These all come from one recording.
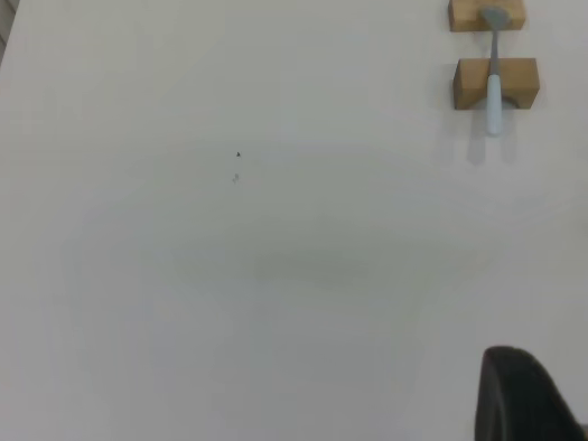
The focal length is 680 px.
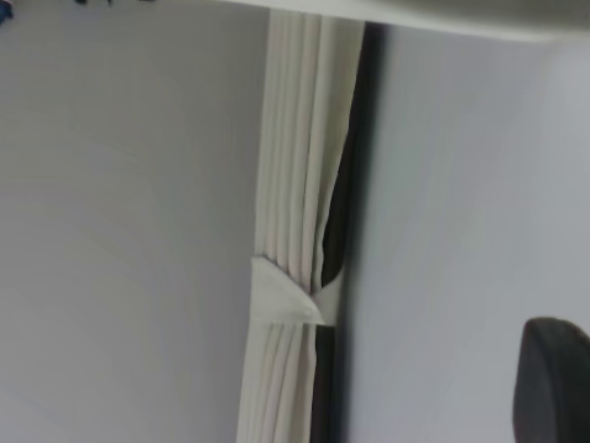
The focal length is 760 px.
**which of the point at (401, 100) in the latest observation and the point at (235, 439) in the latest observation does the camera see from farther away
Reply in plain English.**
I'd go with the point at (235, 439) in the latest observation.

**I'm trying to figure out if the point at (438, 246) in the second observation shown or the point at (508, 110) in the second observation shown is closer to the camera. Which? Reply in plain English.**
the point at (508, 110) in the second observation shown

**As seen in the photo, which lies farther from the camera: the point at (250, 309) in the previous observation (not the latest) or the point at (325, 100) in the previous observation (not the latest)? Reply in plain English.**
The point at (325, 100) in the previous observation (not the latest) lies farther out.

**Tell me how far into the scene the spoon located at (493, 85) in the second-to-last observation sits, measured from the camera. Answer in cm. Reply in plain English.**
Its depth is about 52.5cm.

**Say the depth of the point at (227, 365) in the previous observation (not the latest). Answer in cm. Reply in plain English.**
47.2cm from the camera.

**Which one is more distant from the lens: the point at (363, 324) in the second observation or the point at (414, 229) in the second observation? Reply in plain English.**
Probably the point at (363, 324) in the second observation.

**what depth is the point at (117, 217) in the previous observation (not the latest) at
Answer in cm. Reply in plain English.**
The point at (117, 217) in the previous observation (not the latest) sits about 53.1cm away.

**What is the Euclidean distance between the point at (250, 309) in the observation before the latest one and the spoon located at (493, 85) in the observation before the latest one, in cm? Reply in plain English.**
They're about 25.0cm apart.

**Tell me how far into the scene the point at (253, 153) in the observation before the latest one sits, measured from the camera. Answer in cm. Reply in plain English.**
Roughly 55.2cm.

